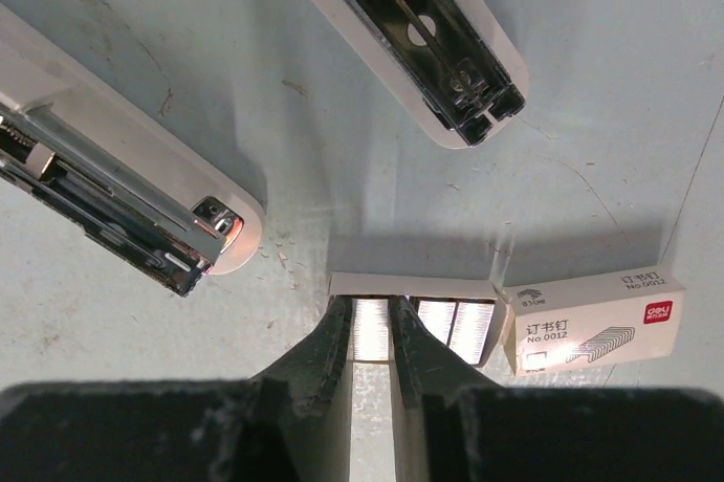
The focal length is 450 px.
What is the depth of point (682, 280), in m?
0.157
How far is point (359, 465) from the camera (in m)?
0.209
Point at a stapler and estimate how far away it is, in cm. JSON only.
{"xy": [104, 168], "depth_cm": 10.6}
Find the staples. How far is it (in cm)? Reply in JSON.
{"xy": [370, 333], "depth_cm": 15.1}
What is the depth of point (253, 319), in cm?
16.2
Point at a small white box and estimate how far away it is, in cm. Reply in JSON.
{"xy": [596, 320], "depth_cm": 14.4}
